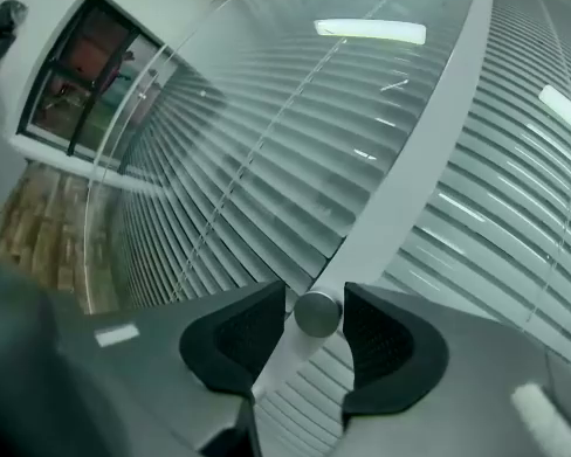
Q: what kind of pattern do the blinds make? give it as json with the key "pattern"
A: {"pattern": "parallel stripes"}
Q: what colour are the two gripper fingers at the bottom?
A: black
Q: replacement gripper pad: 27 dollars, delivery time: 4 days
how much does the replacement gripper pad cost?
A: 27 dollars
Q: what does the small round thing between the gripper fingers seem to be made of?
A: metal
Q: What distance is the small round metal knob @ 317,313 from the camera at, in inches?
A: About 4.1 in.
